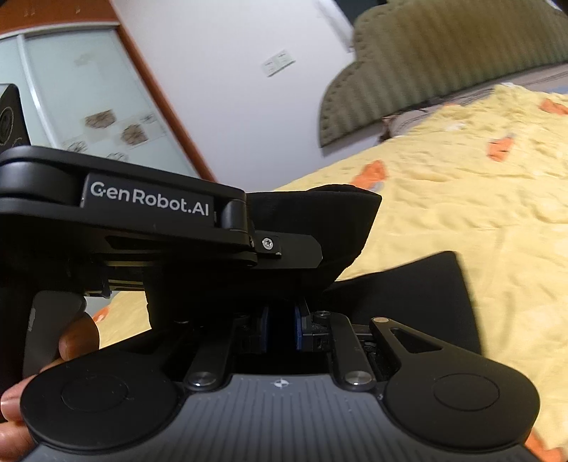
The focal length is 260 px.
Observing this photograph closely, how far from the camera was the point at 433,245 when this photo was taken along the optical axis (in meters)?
0.23

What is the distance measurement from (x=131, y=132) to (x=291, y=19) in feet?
3.63

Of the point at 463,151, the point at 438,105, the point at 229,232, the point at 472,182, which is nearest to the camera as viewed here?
the point at 229,232

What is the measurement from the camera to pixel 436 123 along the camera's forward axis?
1.854 feet

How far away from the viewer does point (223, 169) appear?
5.376 ft

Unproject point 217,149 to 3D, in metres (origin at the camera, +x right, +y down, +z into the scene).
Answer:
(-0.405, -0.557, 1.582)

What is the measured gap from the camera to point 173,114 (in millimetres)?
1532

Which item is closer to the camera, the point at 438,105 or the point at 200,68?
the point at 438,105

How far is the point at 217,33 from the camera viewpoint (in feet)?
3.91

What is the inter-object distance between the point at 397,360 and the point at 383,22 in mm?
1410

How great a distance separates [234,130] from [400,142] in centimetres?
113.1

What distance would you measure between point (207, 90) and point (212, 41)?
32.1cm

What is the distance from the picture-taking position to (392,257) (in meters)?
0.25

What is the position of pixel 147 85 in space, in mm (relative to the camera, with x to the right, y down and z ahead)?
(-925, -1056, 1455)

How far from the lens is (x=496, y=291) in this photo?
0.14m

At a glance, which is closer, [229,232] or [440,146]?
[229,232]

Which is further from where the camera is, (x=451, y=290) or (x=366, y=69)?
(x=366, y=69)

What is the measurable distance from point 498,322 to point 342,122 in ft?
4.25

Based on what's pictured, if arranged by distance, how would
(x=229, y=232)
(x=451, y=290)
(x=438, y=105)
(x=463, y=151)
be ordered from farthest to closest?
(x=438, y=105), (x=463, y=151), (x=451, y=290), (x=229, y=232)

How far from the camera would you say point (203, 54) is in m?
1.28

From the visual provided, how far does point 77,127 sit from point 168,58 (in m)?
0.77

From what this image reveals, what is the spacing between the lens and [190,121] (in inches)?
60.45

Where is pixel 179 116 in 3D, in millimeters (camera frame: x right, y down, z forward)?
(-676, -805, 1539)
